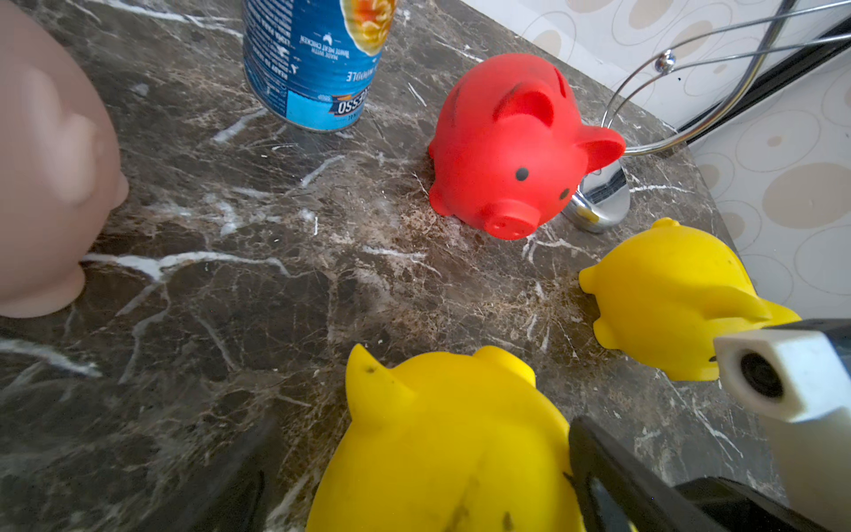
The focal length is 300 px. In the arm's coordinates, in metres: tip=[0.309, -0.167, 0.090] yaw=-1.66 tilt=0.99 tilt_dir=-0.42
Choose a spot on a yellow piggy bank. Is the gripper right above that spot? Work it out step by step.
Yellow piggy bank: pixel (672, 287)
Spot straight below the gripper: (422, 434)
Error right in the picture ≈ 0.208 m
Error up in the picture ≈ 0.085 m
Picture right, in the arm's axes = (cos(yaw), sin(yaw)) = (cos(-1.66), sin(-1.66)) = (-0.089, -0.996)
Picture up, in the arm's axes = (-sin(yaw), cos(yaw)) = (0.996, -0.089)
Move = error right · picture right + error up · picture up = 0.208 · (-0.089, -0.996) + 0.085 · (0.996, -0.089) = (0.066, -0.215) m
New position = tip + move = (0.309, -0.167) + (0.066, -0.215) = (0.375, -0.382) m
Distance to move = √(0.066² + (-0.215)²) = 0.225 m
Lined up (within 0.02 m)? 0.225 ≥ 0.02, so no
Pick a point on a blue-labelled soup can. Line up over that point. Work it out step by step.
Blue-labelled soup can: pixel (314, 43)
Spot straight below the gripper: (422, 434)
Error right in the picture ≈ -0.057 m
Error up in the picture ≈ 0.176 m
Picture right, in the arm's axes = (cos(yaw), sin(yaw)) = (cos(-1.66), sin(-1.66)) = (-0.089, -0.996)
Picture up, in the arm's axes = (-sin(yaw), cos(yaw)) = (0.996, -0.089)
Move = error right · picture right + error up · picture up = -0.057 · (-0.089, -0.996) + 0.176 · (0.996, -0.089) = (0.180, 0.041) m
New position = tip + move = (0.309, -0.167) + (0.180, 0.041) = (0.489, -0.126) m
Distance to move = √(0.180² + 0.041²) = 0.185 m
Lined up already (within 0.02 m)? 0.185 ≥ 0.02, so no
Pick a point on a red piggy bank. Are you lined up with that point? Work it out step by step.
Red piggy bank: pixel (515, 150)
Spot straight below the gripper: (422, 434)
Error right in the picture ≈ 0.056 m
Error up in the picture ≈ 0.133 m
Picture right, in the arm's axes = (cos(yaw), sin(yaw)) = (cos(-1.66), sin(-1.66)) = (-0.089, -0.996)
Picture up, in the arm's axes = (-sin(yaw), cos(yaw)) = (0.996, -0.089)
Move = error right · picture right + error up · picture up = 0.056 · (-0.089, -0.996) + 0.133 · (0.996, -0.089) = (0.127, -0.068) m
New position = tip + move = (0.309, -0.167) + (0.127, -0.068) = (0.436, -0.235) m
Distance to move = √(0.127² + (-0.068)²) = 0.144 m
Lined up (within 0.02 m)? 0.144 ≥ 0.02, so no
